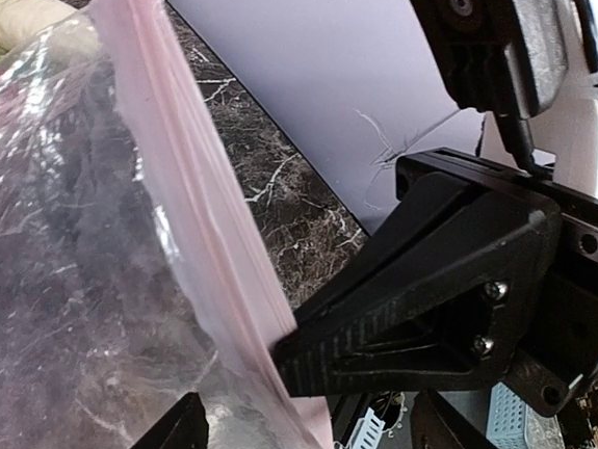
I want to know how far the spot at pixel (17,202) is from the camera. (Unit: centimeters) 26.0
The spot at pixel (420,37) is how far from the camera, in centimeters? 48.9
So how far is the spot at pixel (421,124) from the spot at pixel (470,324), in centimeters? 52.1
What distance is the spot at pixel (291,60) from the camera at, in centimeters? 59.8
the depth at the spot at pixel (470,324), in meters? 0.096
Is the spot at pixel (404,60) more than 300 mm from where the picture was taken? Yep.
